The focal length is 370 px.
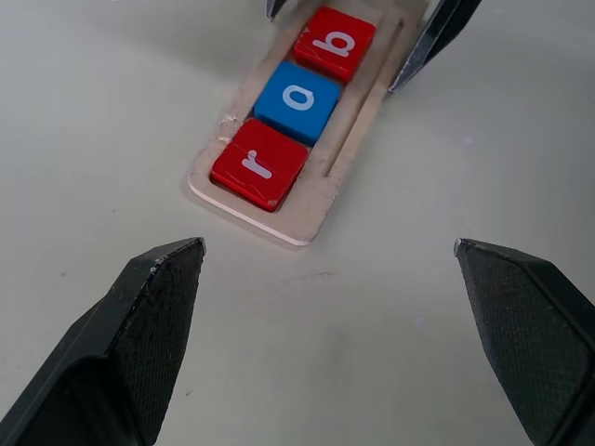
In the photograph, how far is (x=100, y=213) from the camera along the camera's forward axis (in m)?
0.138

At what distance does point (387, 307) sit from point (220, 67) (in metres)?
0.130

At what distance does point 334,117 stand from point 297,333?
0.312ft

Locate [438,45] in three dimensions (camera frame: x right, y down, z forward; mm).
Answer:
(65, -83, 167)

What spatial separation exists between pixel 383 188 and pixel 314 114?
0.145ft

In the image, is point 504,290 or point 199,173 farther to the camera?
point 199,173

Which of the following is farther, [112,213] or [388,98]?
[388,98]

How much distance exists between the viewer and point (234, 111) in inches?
6.27

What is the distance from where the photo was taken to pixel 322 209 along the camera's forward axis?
15.2 centimetres

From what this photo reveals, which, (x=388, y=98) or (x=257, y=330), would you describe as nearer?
(x=257, y=330)

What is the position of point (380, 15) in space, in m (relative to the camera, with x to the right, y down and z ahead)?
(0.043, -0.110, 0.190)

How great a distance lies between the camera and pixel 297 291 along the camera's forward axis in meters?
0.143

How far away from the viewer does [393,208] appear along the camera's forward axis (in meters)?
0.160

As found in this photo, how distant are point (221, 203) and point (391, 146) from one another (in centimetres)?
8.2

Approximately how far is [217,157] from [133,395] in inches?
4.12

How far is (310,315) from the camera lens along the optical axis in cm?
14.1

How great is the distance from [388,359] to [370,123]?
10.2 centimetres

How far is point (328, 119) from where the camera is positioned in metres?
0.164

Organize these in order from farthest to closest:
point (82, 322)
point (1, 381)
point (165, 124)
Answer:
point (165, 124) > point (1, 381) > point (82, 322)

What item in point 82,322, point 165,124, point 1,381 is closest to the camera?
point 82,322

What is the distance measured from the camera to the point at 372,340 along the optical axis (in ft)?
0.462

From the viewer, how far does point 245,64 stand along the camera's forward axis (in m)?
0.173

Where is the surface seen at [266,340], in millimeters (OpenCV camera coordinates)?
(-12, 43, 135)
